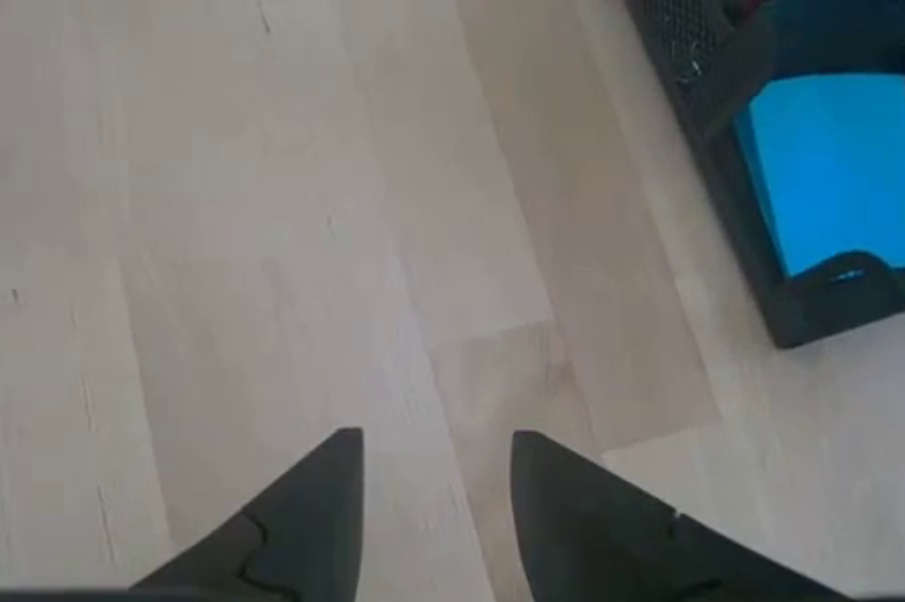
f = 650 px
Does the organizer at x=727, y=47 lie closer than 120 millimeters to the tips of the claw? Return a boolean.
False
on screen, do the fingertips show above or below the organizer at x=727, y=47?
Below
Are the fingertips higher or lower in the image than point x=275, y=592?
Higher
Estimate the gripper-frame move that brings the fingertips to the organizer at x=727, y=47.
Right: 104 millimeters, up: 77 millimeters, forward: 143 millimeters
